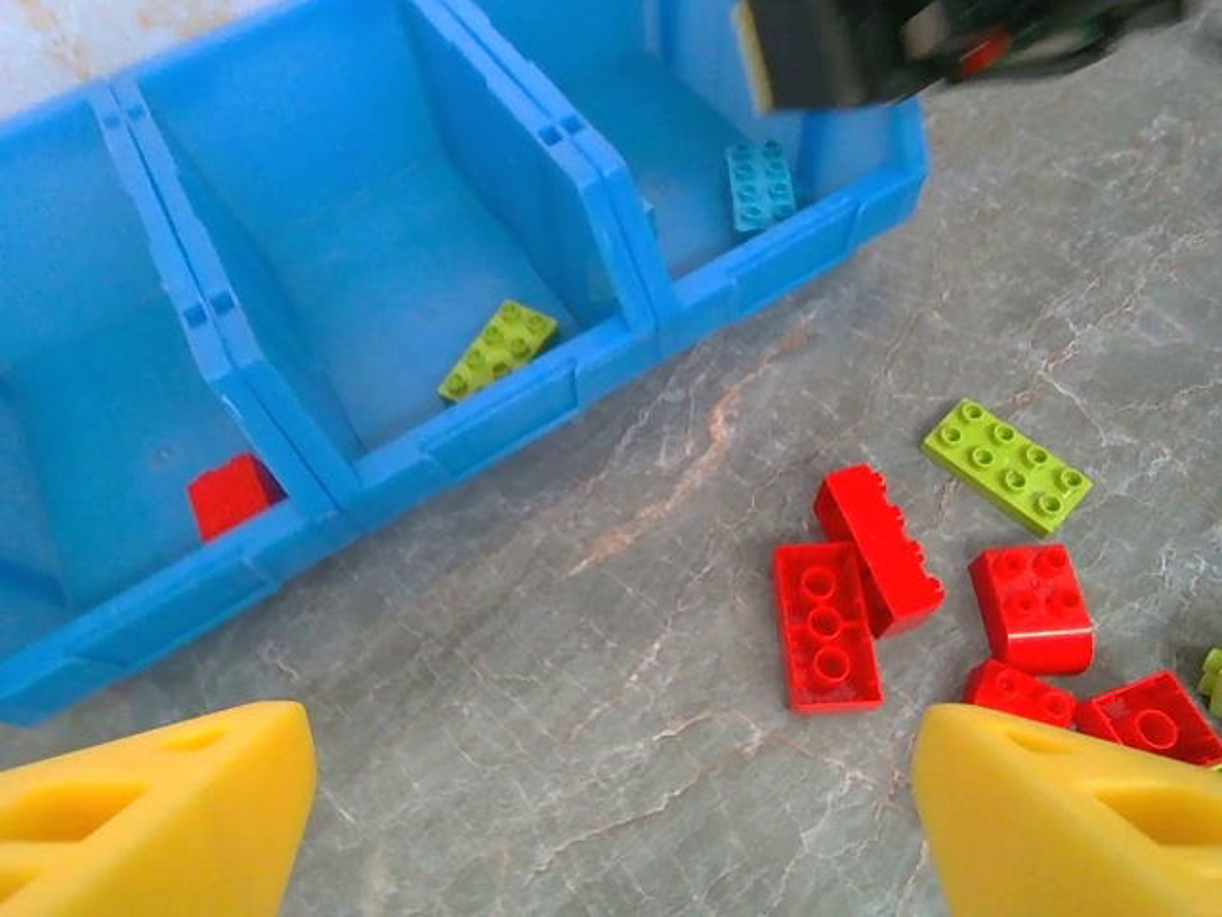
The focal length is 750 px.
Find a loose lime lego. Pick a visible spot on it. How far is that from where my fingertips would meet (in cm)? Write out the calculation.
Where the fingertips would meet: at (611, 738), depth ≈ 9.4 cm
Loose lime lego: at (1007, 465), depth ≈ 32.6 cm
Forward = object depth - fingertip depth = 32.6 - 9.4 = 23.2 cm
Right of the fingertips ≈ 17.6 cm
Down from the fingertips ≈ -3.3 cm
Distance = √(forward² + right² + down²) = √(23.2² + 17.6² + (-3.3)²) = 29.3 cm
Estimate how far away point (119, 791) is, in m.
0.070
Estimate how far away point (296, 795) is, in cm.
9.0
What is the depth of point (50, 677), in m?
0.283
